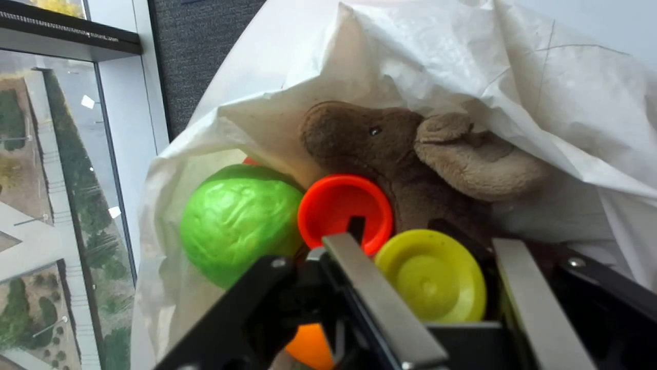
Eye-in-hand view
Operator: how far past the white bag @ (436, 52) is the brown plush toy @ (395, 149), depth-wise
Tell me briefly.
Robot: Approximately 2.5 cm.
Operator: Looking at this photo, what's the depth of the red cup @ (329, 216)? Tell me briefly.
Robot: 20.7 cm.
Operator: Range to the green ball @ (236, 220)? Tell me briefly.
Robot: The camera is 20.4 cm from the green ball @ (236, 220).
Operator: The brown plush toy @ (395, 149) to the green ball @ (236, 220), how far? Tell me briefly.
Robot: Looks like 9.3 cm.
